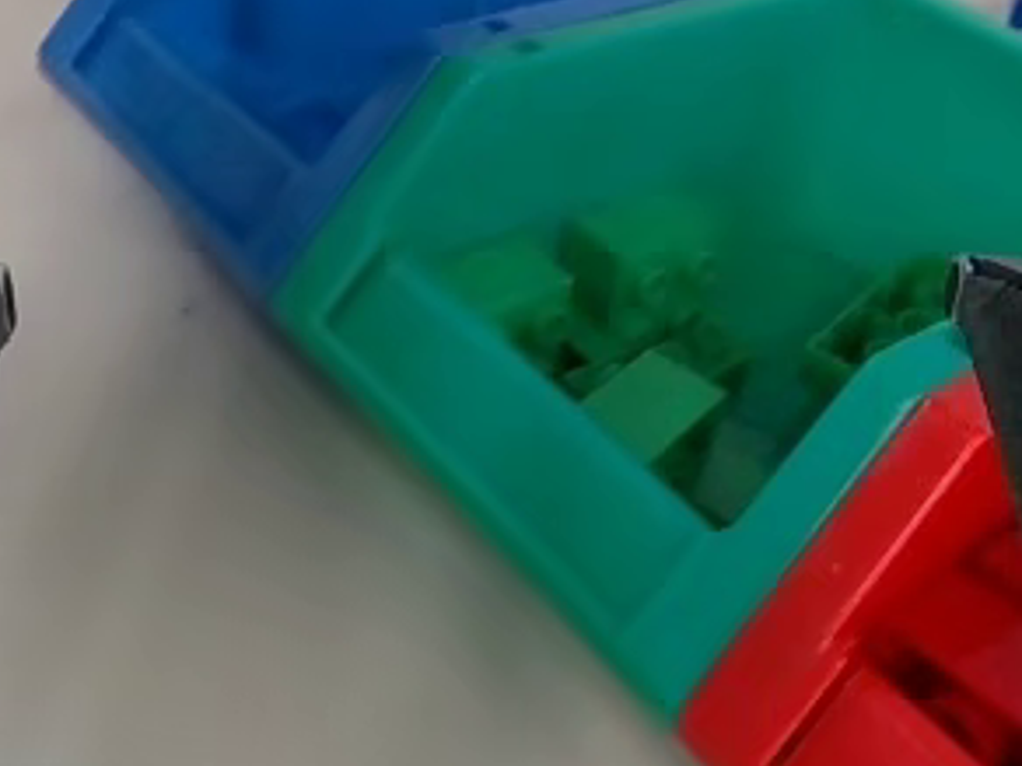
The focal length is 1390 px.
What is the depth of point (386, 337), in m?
0.278
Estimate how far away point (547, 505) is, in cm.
24.9
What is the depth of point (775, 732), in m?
0.208
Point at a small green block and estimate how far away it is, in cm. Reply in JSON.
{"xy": [656, 407], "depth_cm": 27.0}
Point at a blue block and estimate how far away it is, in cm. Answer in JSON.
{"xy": [250, 40], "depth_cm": 38.4}
